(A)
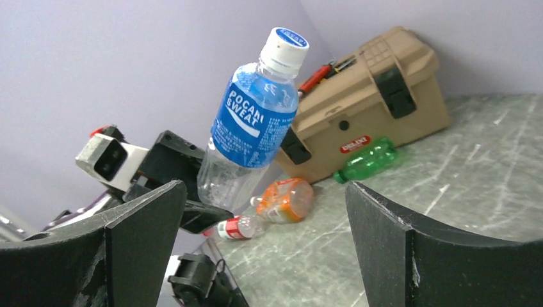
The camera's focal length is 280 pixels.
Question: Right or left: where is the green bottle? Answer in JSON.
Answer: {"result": "right"}

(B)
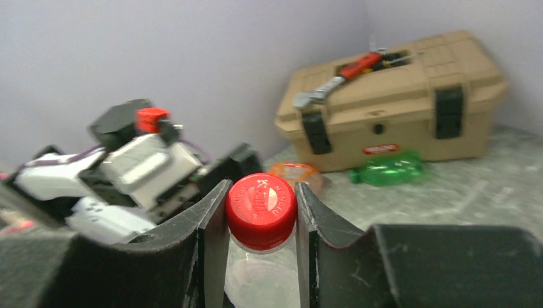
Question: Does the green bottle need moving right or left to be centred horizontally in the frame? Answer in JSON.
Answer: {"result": "left"}

